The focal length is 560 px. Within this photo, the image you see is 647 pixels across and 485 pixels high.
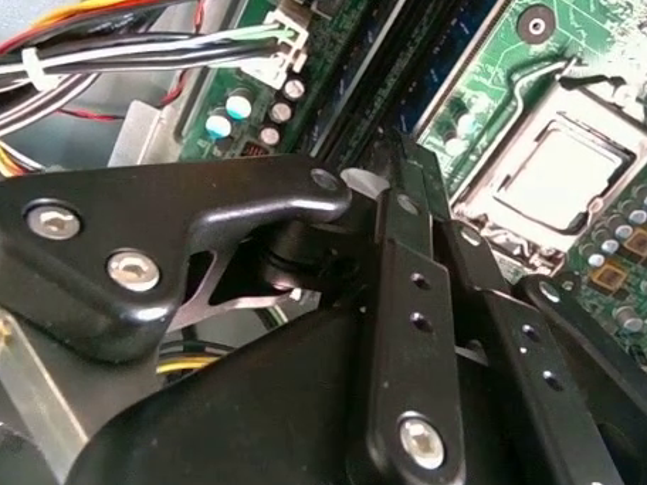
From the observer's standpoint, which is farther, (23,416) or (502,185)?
(502,185)

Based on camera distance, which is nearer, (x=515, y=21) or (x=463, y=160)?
(x=515, y=21)

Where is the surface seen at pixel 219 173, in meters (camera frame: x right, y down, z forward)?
(-0.019, -0.013, 0.105)

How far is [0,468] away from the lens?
224 millimetres

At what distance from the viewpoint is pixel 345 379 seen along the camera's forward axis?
80 millimetres

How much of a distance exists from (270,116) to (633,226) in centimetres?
13.7

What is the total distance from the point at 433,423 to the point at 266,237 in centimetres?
5.5

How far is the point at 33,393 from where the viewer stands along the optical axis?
7.4cm

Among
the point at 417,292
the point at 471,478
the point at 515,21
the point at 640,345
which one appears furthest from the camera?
the point at 640,345

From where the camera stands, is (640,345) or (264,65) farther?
(640,345)

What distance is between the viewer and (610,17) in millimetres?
161

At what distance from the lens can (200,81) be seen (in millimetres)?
185

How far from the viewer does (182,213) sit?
0.299 feet

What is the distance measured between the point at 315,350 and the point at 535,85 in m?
0.131

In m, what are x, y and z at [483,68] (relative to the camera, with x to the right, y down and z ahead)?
(0.050, -0.055, 0.172)

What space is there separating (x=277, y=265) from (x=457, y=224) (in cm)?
4.5

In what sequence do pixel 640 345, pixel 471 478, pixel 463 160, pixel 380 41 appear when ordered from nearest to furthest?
pixel 471 478
pixel 380 41
pixel 463 160
pixel 640 345

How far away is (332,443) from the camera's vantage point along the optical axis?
0.071 meters

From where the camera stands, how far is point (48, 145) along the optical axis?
0.684 feet

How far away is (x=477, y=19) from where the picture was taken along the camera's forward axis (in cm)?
14.6

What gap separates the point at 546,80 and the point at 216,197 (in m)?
0.124

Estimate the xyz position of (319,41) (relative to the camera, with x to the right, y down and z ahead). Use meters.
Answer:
(-0.001, -0.059, 0.163)

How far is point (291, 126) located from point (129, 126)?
5.9cm
